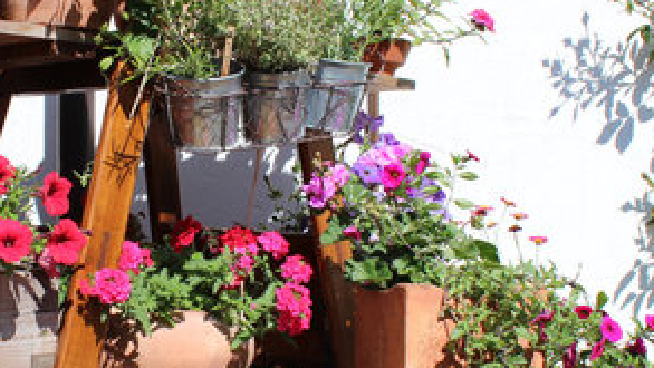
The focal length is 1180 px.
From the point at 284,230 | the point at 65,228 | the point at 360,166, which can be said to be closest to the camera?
the point at 65,228

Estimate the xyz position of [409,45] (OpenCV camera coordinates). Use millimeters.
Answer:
(193, -331, 2905)

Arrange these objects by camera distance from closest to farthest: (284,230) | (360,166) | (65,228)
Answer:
1. (65,228)
2. (360,166)
3. (284,230)

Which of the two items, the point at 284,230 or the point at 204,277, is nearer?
the point at 204,277

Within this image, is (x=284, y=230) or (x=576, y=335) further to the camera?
(x=284, y=230)

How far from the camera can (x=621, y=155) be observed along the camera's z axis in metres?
3.47

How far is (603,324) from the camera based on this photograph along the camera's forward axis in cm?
270

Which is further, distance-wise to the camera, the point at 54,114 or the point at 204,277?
the point at 54,114

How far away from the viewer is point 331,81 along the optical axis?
2496 mm

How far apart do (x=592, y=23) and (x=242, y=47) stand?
1.42 m

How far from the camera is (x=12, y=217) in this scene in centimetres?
235

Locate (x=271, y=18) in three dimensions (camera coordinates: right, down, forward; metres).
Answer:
(-0.11, -0.33, 2.39)

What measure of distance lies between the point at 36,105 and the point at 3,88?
82 centimetres

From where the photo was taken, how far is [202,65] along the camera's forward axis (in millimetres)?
2344

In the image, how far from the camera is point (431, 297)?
2.53m

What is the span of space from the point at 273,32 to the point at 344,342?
2.54 feet

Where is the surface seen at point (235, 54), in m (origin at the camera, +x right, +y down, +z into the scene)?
(-0.19, -0.26, 2.42)

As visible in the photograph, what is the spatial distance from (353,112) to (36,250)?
747mm

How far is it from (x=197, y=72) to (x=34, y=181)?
4.96 ft

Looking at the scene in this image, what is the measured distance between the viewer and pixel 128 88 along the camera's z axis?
235 cm

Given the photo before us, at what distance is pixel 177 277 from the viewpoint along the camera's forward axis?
8.40 ft

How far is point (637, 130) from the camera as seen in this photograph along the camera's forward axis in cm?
347

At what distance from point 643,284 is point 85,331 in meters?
1.77
